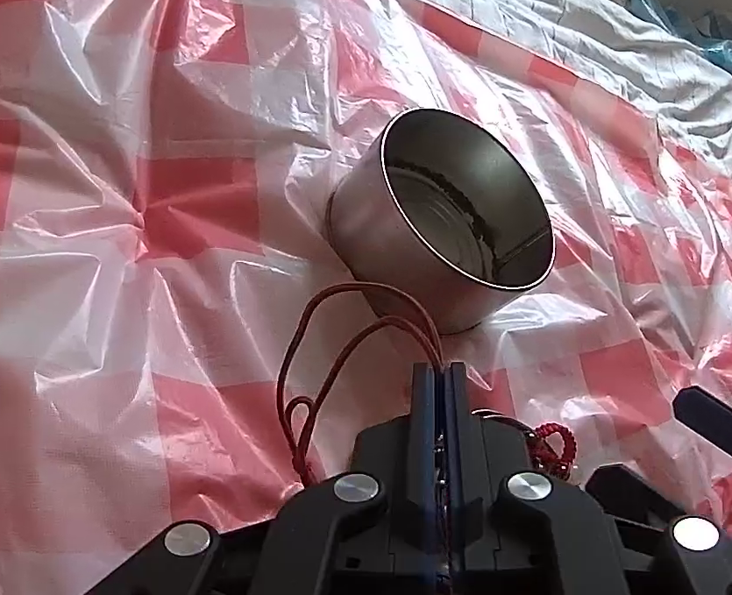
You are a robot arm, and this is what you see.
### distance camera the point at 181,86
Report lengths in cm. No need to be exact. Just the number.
22

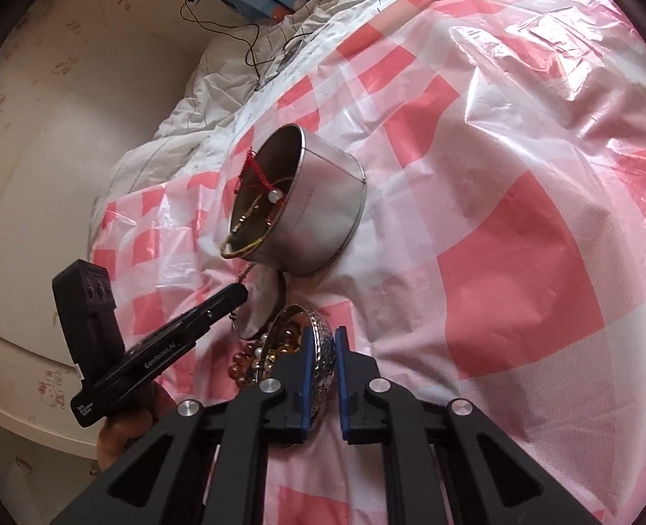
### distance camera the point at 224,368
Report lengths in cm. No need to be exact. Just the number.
21

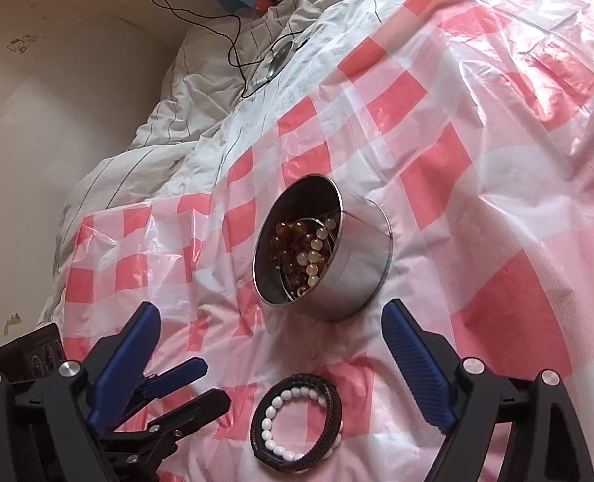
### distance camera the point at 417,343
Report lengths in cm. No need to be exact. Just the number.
9

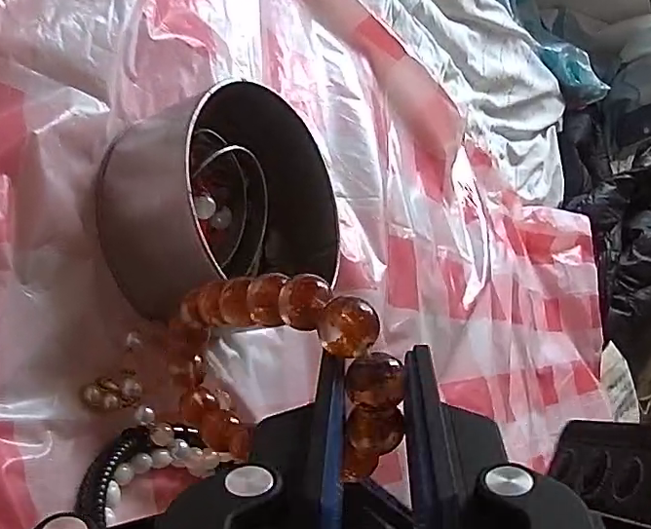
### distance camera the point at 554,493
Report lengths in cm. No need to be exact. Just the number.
7

